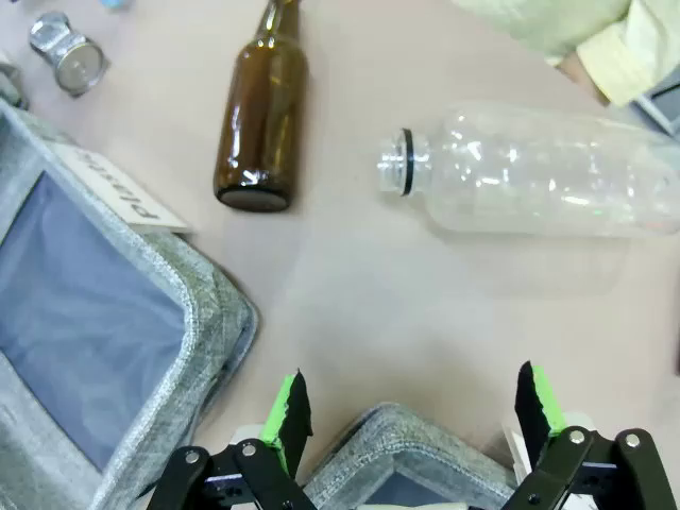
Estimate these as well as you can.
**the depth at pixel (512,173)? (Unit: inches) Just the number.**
7.4

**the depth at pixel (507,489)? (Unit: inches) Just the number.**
6.3

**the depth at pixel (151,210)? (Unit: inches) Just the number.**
9.0

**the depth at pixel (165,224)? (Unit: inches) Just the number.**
8.9

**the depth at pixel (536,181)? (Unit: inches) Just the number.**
7.4

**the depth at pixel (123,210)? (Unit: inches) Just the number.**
7.6

